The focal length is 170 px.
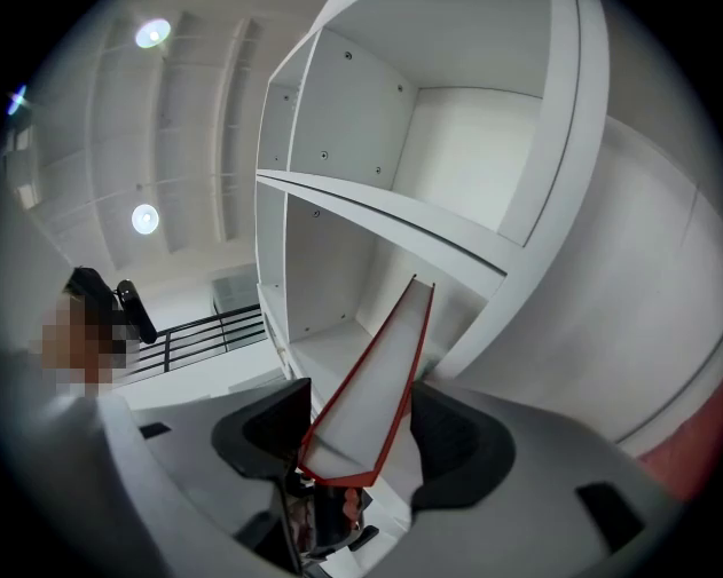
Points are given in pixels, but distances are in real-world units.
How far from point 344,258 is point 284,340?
11.21 inches

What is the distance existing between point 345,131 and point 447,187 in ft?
0.654

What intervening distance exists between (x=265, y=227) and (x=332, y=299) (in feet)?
1.121

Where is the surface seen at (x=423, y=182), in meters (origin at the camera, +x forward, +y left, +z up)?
(0.298, -0.121, 0.209)

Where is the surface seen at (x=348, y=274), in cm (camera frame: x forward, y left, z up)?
(43.9, 3.2, 3.8)

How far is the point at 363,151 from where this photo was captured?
0.877 ft

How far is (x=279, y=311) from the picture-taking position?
1.750 feet

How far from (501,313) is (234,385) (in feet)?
7.014

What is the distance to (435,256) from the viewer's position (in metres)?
0.096

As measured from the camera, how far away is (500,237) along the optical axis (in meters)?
0.067

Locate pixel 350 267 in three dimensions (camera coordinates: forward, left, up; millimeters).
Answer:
(427, 29, 54)

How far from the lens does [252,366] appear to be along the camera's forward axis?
160.9cm

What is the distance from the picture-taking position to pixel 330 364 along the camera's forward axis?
430 millimetres

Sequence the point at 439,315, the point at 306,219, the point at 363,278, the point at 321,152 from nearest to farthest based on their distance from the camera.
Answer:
the point at 321,152 → the point at 306,219 → the point at 439,315 → the point at 363,278

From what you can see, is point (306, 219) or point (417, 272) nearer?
point (306, 219)

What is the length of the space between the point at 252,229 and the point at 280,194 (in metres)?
3.435

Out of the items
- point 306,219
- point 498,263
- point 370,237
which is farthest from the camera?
point 370,237

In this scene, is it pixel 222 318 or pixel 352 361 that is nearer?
pixel 352 361

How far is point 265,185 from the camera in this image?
0.432 m

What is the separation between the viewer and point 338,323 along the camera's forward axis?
54.1cm

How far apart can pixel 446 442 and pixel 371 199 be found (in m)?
0.152

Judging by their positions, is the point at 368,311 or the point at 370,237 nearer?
the point at 370,237

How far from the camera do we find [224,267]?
276.8 centimetres
